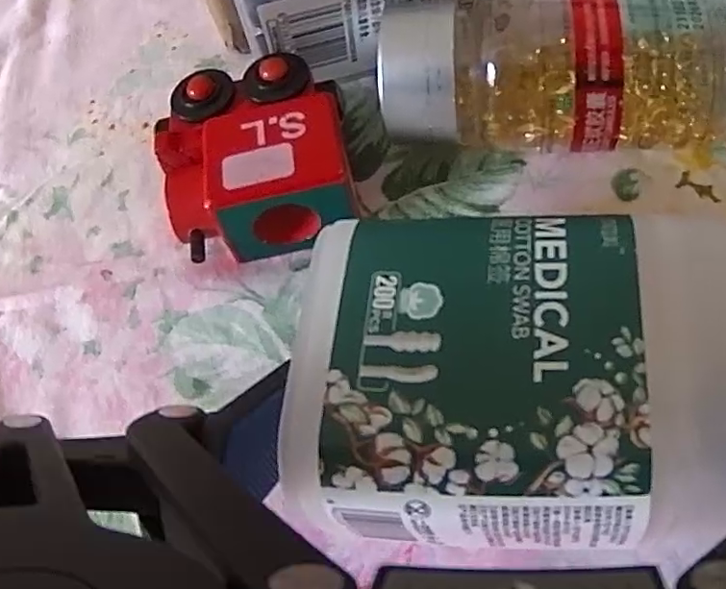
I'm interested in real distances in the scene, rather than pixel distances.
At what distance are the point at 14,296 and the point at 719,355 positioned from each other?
186 millimetres

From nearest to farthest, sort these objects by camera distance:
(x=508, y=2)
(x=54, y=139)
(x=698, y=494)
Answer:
(x=698, y=494)
(x=508, y=2)
(x=54, y=139)

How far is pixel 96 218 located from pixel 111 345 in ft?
0.144

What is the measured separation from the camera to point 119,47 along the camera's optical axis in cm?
25.1

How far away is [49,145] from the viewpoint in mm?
227

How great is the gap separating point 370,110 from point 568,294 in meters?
0.111

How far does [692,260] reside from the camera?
4.67 inches

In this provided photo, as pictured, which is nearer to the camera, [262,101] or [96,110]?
[262,101]

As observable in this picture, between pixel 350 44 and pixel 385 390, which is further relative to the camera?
pixel 350 44

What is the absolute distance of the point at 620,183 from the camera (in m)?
0.184

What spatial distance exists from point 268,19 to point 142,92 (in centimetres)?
7.2

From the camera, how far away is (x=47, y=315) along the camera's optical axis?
0.192m

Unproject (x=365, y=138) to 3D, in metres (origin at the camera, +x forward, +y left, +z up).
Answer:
(0.206, 0.000, 0.045)

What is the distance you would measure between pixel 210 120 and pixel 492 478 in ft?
0.390

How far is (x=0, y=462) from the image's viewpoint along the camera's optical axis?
88 millimetres

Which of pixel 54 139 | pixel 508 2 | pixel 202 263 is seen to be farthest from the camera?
pixel 54 139

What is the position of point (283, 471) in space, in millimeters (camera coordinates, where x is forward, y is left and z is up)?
(117, 14, -29)

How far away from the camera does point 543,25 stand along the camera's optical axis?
0.159 m

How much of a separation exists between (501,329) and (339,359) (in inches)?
1.10

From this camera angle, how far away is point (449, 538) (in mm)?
114

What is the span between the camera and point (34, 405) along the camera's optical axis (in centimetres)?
17.8

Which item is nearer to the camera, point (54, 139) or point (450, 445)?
point (450, 445)

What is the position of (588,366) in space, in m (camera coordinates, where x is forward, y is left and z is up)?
(0.113, -0.036, -0.012)
